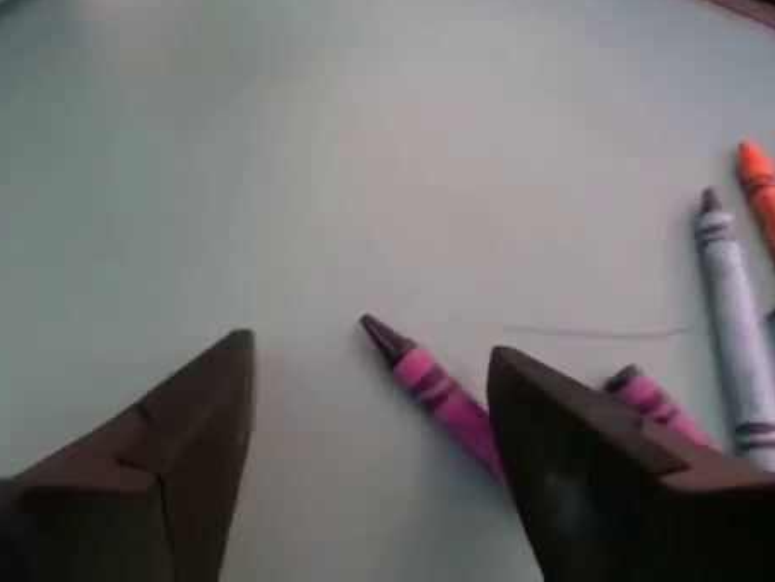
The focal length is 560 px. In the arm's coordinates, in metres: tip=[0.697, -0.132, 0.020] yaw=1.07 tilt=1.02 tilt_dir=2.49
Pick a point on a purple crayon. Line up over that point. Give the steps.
Purple crayon: at (428, 391)
Spot straight below the gripper: (374, 374)
Gap right in the picture ~ 0.009 m
Gap up in the picture ~ -0.004 m
Picture right, in the arm's axes = (cos(yaw), sin(yaw)) = (cos(1.07), sin(1.07)) = (0.480, 0.877)
Picture up, in the arm's axes = (-sin(yaw), cos(yaw)) = (-0.877, 0.480)
Move = gap right * picture right + gap up * picture up = 0.009 * (0.480, 0.877) + (-0.004) * (-0.877, 0.480) = (0.008, 0.006) m
New position = tip + move = (0.697, -0.132) + (0.008, 0.006) = (0.705, -0.126) m
Distance to move = sqrt(0.008**2 + 0.006**2) = 0.010 m
Lined up to begin with (within 0.02 m)? 0.010 < 0.02, so yes
